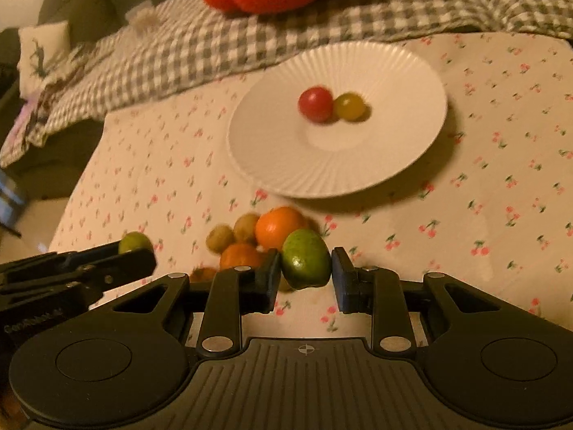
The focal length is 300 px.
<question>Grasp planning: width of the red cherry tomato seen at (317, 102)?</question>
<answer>3.6 cm</answer>
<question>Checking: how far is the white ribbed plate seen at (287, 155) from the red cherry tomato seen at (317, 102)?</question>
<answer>6.3 cm</answer>
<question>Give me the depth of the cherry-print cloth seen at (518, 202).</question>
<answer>20.5 cm</answer>
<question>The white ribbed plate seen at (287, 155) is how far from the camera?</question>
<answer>28.9 cm</answer>
